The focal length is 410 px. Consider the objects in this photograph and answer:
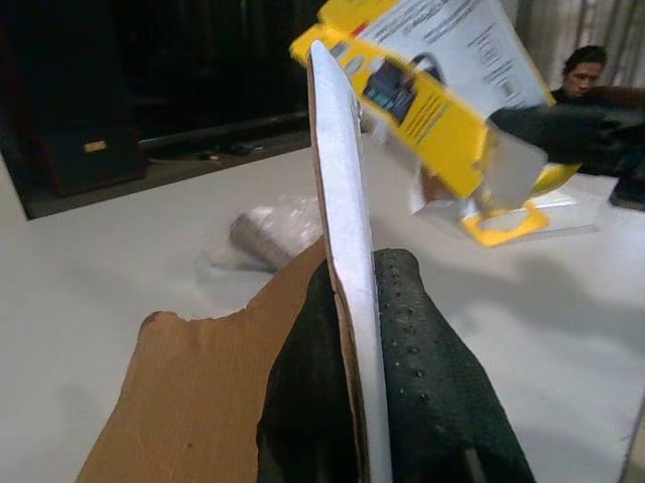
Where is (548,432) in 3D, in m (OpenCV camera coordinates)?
(0.123, 0.105, 0.219)

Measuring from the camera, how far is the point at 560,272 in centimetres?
36.9

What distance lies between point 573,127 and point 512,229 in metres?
0.256

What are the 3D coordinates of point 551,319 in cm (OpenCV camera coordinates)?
(17.4, 6.1, 30.6)

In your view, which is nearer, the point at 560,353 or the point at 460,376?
the point at 460,376

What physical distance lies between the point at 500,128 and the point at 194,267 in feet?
1.032

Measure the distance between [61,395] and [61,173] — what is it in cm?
87.7

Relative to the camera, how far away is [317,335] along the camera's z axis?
6.3cm

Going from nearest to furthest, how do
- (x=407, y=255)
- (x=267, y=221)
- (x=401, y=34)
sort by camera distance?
(x=407, y=255) < (x=401, y=34) < (x=267, y=221)

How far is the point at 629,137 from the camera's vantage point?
16.6 cm

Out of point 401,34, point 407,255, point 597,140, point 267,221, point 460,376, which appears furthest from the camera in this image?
point 267,221

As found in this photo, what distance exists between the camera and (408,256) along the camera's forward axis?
0.293 ft

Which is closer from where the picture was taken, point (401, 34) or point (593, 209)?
point (401, 34)

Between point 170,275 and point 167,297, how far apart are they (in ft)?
0.133

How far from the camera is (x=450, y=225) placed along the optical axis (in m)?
0.468

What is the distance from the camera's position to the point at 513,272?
0.373 meters

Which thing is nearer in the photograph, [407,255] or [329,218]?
[329,218]

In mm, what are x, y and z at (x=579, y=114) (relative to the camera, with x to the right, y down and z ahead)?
(114, -56, 178)

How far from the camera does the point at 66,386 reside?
0.267 meters

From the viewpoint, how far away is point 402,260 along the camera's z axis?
8.4 cm

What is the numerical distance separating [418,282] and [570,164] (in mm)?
154

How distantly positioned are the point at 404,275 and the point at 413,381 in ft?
0.078

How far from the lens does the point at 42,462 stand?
0.214 metres
